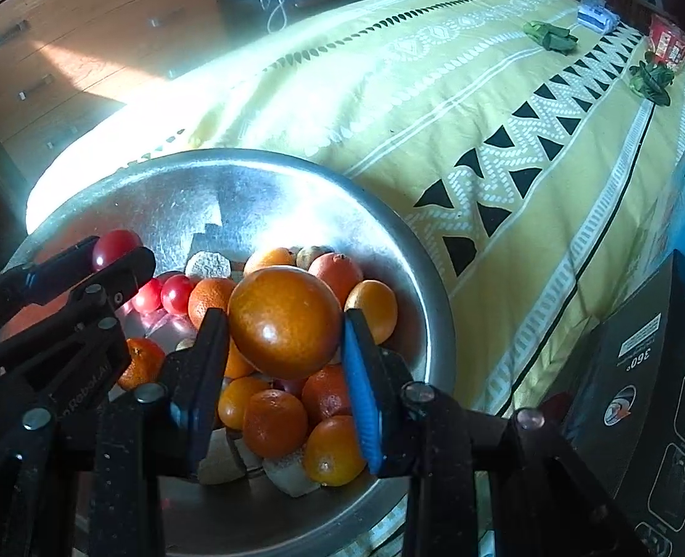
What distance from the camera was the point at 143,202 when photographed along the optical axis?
257mm

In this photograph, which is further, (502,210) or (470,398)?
(502,210)

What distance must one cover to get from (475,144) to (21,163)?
112.9cm

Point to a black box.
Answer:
(655, 393)

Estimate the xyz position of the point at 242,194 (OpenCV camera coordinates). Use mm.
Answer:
(-77, -64, 280)

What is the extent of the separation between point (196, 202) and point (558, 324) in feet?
0.99

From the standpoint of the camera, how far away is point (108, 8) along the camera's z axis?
663mm

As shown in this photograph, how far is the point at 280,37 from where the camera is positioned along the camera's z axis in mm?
524

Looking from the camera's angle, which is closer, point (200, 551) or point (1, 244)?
point (200, 551)

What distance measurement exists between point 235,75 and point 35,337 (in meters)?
0.47

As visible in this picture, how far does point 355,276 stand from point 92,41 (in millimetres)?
1001

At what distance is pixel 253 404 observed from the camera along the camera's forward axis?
191 mm

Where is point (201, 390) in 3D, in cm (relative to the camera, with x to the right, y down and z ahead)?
(-3.2, 2.7, 8.2)

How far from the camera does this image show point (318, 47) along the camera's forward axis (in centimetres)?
50.0

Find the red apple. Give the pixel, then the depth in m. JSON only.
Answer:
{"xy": [115, 248], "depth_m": 0.162}

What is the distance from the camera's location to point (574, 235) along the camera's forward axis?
1.006 feet

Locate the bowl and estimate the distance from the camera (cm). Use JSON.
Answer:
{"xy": [377, 208], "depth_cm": 25.3}

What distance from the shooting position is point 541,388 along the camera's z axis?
23.6 cm

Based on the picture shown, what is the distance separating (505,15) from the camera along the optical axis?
60.4 centimetres

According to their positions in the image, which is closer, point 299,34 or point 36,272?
point 36,272

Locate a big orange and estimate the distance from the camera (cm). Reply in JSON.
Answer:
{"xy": [284, 323], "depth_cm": 10.9}
